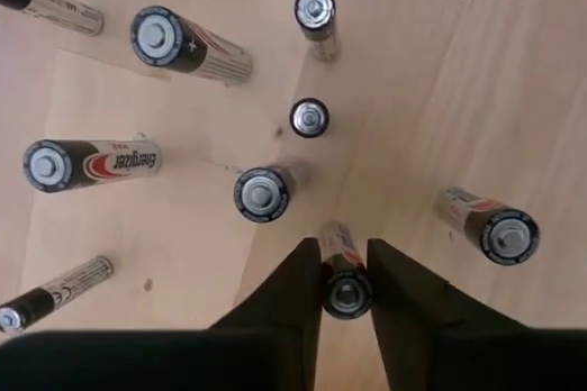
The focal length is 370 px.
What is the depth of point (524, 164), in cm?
12.7
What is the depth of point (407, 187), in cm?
13.2
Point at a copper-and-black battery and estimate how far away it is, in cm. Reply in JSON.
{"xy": [174, 45], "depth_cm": 8.6}
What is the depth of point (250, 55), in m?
0.130
